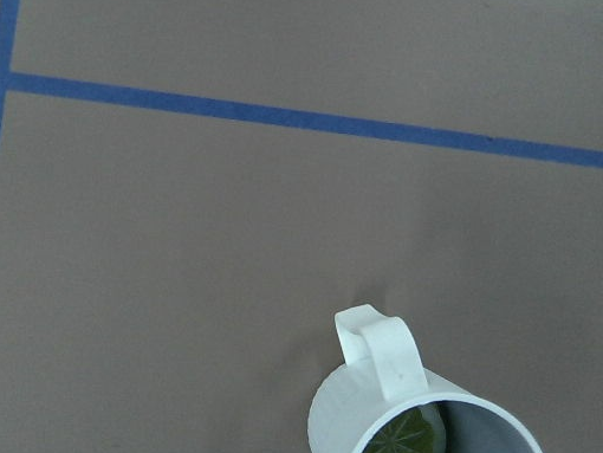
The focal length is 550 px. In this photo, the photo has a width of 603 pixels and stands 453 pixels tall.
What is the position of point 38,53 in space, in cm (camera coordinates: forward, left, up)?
(28.2, 13.7, 9.0)

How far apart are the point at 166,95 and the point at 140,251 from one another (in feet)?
0.274

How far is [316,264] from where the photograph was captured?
0.295m

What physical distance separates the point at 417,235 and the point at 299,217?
6.6 centimetres

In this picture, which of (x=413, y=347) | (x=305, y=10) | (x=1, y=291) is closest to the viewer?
(x=413, y=347)

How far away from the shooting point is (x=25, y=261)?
0.905ft

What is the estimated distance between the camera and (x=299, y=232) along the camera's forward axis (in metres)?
0.295

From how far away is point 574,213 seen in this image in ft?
1.035

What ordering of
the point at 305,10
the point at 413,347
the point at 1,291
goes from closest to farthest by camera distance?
the point at 413,347 < the point at 1,291 < the point at 305,10

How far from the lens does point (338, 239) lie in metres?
0.297

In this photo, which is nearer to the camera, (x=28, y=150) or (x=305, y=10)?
(x=28, y=150)

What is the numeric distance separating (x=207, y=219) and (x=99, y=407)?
11.1 cm

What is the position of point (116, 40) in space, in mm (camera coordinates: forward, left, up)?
(288, 98, 98)

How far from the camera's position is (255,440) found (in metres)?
0.285

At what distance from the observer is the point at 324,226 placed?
297 millimetres

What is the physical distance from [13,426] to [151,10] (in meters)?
0.227

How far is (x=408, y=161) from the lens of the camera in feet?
1.000

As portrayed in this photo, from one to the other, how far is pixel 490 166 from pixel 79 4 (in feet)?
0.780

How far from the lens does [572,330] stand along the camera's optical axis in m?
0.311

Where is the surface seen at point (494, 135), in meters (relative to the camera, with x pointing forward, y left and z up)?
(0.312, -0.108, 0.051)

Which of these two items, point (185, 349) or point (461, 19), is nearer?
point (185, 349)

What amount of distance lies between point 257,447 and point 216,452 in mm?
21
